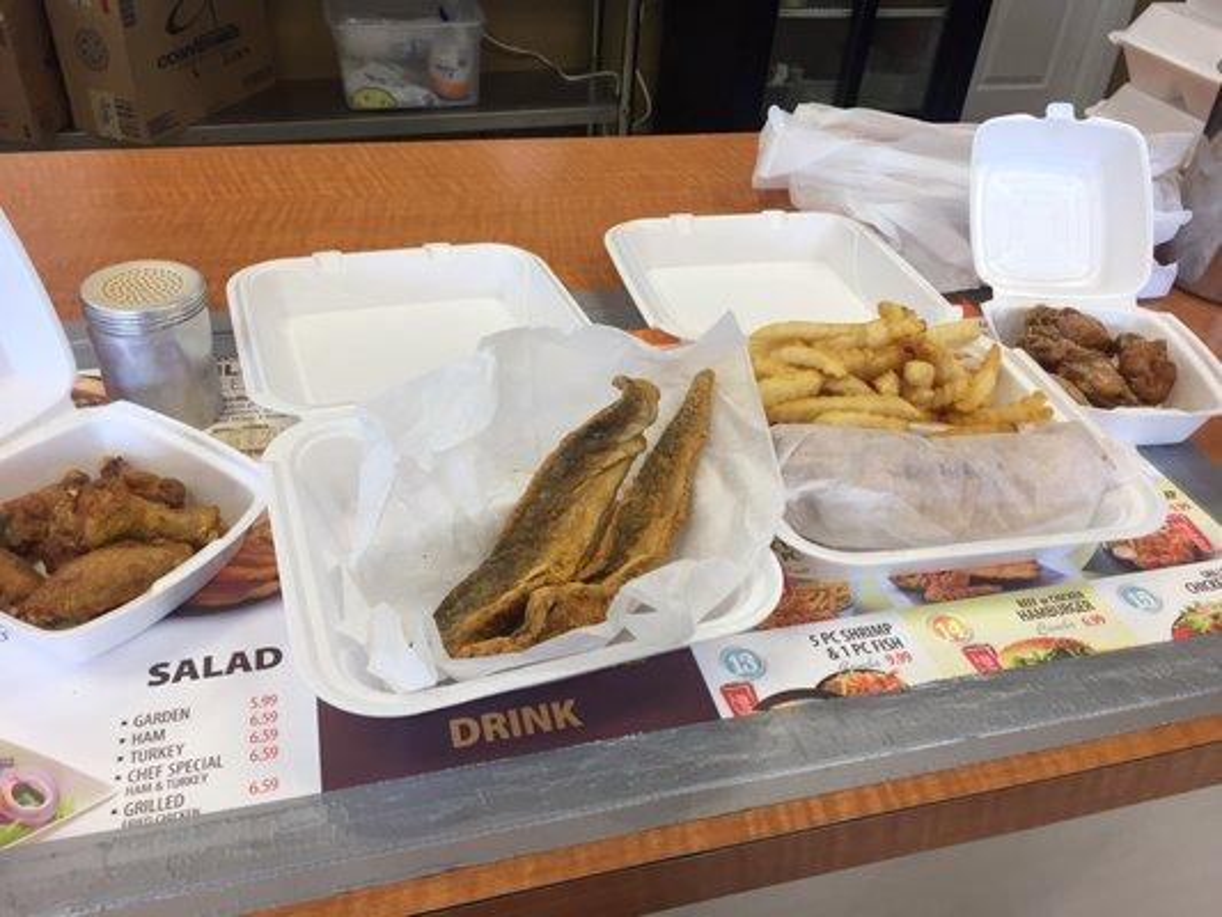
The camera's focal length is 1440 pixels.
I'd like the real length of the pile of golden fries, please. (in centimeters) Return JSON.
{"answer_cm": 17.3}

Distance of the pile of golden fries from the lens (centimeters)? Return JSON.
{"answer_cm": 85.0}

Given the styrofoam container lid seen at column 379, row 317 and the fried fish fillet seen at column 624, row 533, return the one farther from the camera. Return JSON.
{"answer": "styrofoam container lid"}

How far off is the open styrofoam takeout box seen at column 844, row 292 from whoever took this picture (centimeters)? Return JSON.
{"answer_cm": 104.3}

